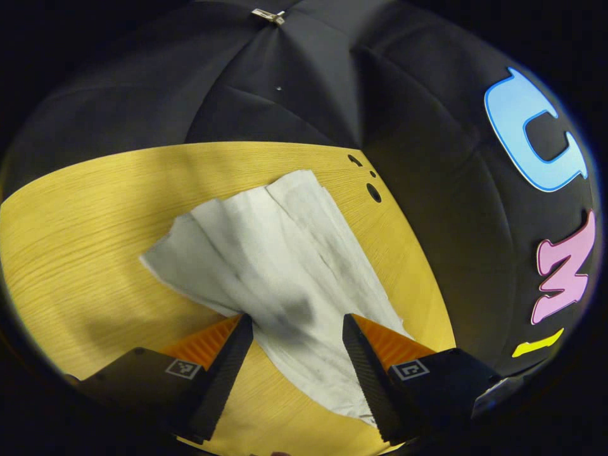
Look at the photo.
Input: Please report the distance between the lens and pixel x=348, y=181.
Output: ~363 mm
Input: For pixel x=349, y=117 and pixel x=360, y=239, which is farther from the camera?
Output: pixel x=349, y=117
Input: Identify whichever of pixel x=194, y=147 and pixel x=449, y=268 lies farther from the camera.
Output: pixel x=449, y=268
Input: Between pixel x=349, y=117 and pixel x=449, y=268, how far is it?
Output: ~562 mm
Input: How far do you reckon pixel x=194, y=147 is from pixel x=348, y=181?
Output: ~275 mm
Input: Estimate the distance between the camera and pixel x=436, y=109.
Output: ~315 mm
